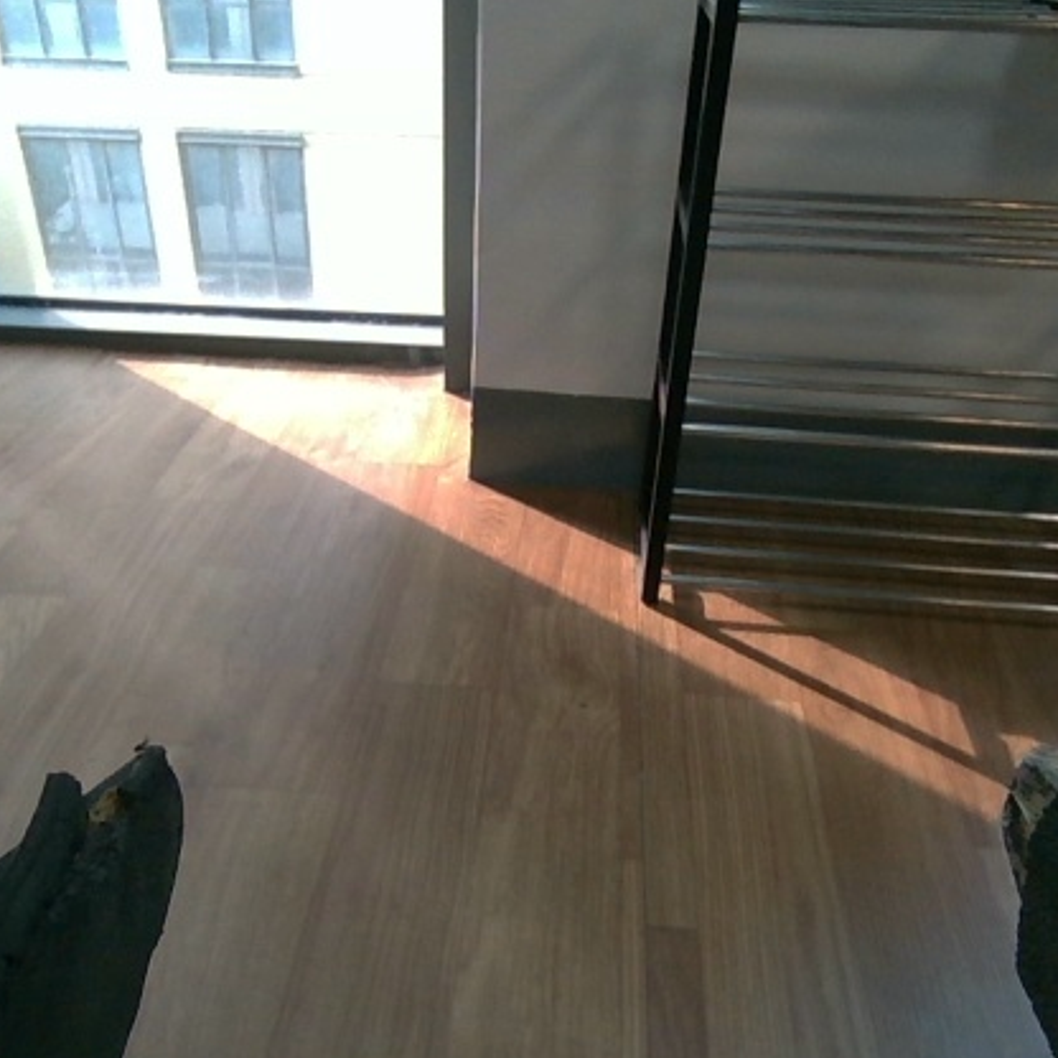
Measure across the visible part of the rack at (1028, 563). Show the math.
True size ≈ 53.1 cm
Edges: (953, 608), (1022, 4)
Size in the image = √((1022 − 953)² + (608 − 4)²) = 608 px
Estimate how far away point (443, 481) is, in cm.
121.5
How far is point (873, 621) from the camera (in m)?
0.969
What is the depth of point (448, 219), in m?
1.217
